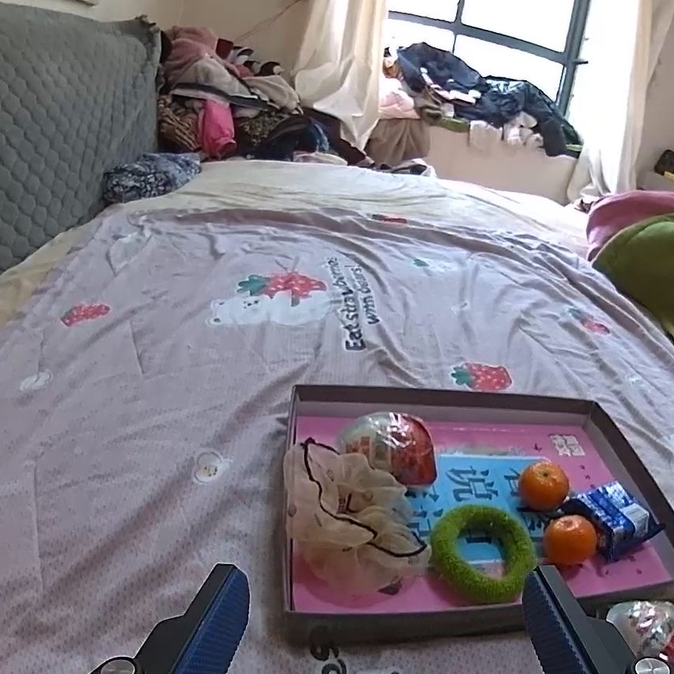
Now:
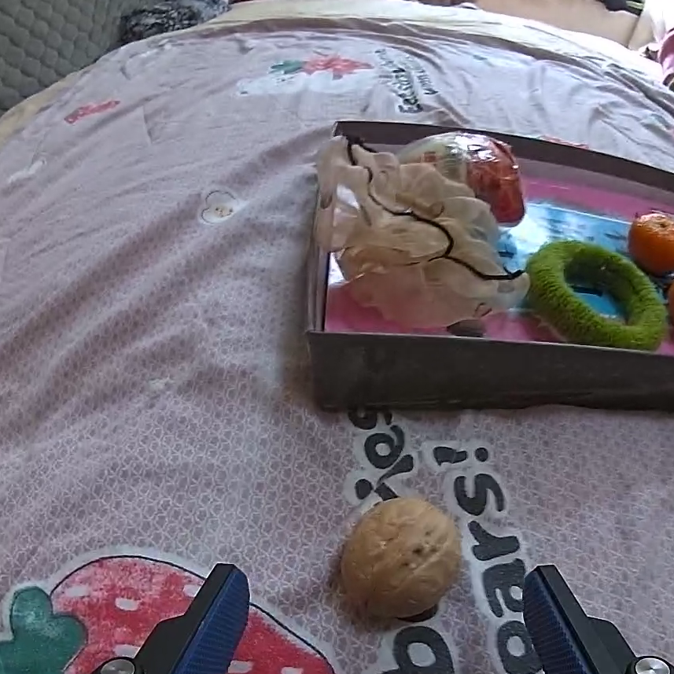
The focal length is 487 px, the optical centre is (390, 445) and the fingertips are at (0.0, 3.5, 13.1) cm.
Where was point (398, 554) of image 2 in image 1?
out of view
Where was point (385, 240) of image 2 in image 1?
[330, 537]
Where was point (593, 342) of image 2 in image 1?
[472, 599]
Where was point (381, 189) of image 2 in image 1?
[328, 496]
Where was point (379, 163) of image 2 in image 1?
[326, 466]
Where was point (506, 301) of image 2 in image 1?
[414, 568]
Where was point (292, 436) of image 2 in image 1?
[276, 666]
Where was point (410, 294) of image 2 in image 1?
[348, 569]
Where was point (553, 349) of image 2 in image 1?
[441, 612]
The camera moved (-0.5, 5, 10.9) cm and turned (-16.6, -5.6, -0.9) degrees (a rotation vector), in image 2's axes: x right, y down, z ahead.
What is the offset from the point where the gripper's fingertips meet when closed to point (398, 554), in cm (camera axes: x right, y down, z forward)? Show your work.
Same point in image 1: out of view, so can't triangulate
Estimated depth: about 12.3 cm
Right of the camera = (x - centre x) * depth / focal length = (398 - 390) * 12.3 / 487 = 0.2 cm
Down from the camera = (y - centre y) * depth / focal length = (554 - 445) * 12.3 / 487 = 2.8 cm
From the fingertips = (right, down, depth) - fingertips = (0.2, 2.8, 12.3) - (0.0, 3.5, 13.1) = (0.2, -0.7, -0.8) cm
Is that point where the fingertips would close? yes
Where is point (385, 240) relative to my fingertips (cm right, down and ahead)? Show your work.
Same point in image 1: (330, 537)
Lens distortion: too large to triangulate
Estimated depth: about 17.5 cm
Right of the camera: about -0.2 cm
Down from the camera: about -7.9 cm
From the fingertips = (right, down, depth) - fingertips = (-0.2, -7.9, 17.5) - (0.0, 3.5, 13.1) = (-0.2, -11.4, 4.4) cm
Is that point where the fingertips would close? no
